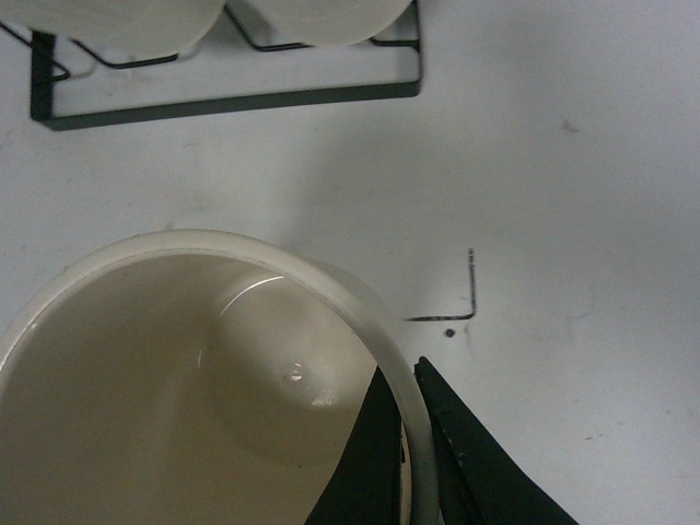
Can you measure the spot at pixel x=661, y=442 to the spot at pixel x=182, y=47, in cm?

About 28.1cm.

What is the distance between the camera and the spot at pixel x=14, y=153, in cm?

The depth is 26.3cm.

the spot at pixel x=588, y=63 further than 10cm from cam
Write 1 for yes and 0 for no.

1

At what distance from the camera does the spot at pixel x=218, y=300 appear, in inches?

6.2in.

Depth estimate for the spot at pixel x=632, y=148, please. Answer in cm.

I'd estimate 21.7cm.

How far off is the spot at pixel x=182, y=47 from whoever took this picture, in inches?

It's roughly 7.3in from the lens.

